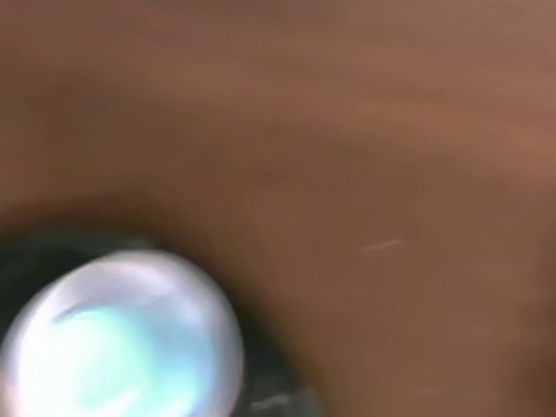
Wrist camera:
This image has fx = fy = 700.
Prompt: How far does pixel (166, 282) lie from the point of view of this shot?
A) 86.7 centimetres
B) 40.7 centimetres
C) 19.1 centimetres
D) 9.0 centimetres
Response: B

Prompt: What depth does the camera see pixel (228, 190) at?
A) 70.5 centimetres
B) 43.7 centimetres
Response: B

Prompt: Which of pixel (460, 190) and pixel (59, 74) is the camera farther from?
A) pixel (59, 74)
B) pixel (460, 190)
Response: A

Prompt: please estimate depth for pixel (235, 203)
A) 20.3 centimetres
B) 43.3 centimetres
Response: B

